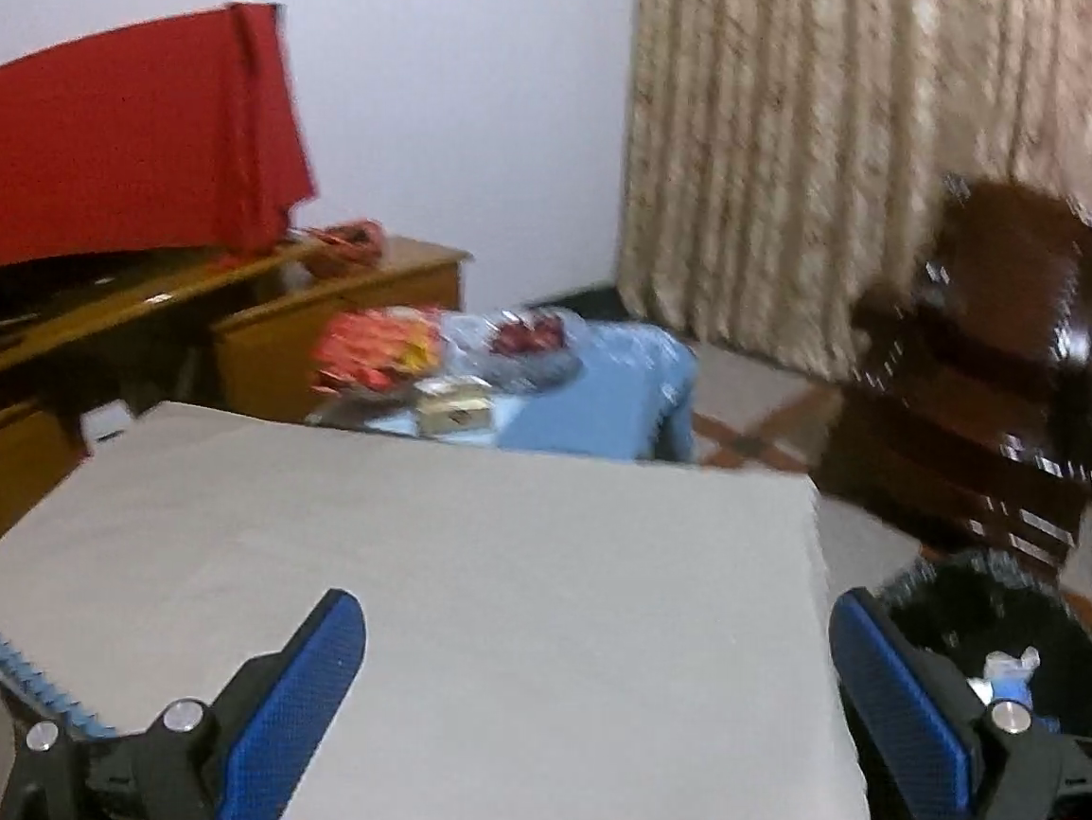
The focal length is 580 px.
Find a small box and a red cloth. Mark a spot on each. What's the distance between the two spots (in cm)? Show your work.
Small box: pixel (449, 404), depth ~ 89.3 cm
Red cloth: pixel (149, 135), depth ~ 96.8 cm
Gap across the image ~ 112.0 cm
Depth gap = 96.8 - 89.3 = 7.5 cm
Distance = sqrt(gap across the image**2 + depth gap**2) = sqrt(112.0**2 + 7.5**2) = 112.3 cm
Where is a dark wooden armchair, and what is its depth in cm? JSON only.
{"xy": [985, 409], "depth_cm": 143.1}
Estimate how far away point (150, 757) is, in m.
0.056
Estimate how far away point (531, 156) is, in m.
2.296
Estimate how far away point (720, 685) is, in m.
0.518
